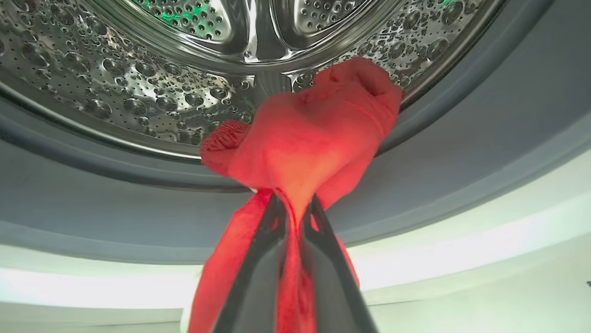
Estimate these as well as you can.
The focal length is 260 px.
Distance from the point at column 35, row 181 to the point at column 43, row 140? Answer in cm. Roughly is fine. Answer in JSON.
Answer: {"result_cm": 3}
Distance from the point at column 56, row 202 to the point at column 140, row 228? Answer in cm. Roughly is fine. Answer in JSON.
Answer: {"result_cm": 5}
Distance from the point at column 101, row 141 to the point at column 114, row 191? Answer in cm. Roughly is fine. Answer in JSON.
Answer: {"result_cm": 5}
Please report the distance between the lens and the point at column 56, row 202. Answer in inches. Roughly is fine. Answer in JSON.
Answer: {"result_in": 6}
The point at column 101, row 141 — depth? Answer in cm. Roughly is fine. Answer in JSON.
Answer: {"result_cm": 19}
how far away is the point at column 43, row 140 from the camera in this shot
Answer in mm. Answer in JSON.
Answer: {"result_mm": 167}
